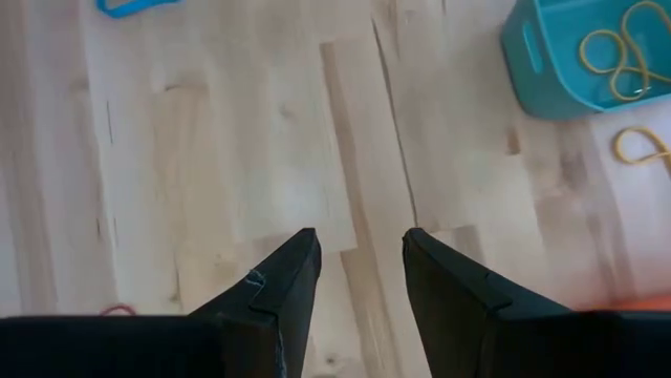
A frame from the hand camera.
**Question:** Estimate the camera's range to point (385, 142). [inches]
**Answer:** 9.8

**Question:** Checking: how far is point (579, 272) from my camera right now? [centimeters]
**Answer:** 24.0

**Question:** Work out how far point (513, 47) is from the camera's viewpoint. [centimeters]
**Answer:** 23.3

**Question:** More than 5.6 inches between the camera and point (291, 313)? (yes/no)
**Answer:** no

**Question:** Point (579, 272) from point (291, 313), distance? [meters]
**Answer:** 0.255

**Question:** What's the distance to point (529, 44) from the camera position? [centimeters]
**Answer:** 21.2

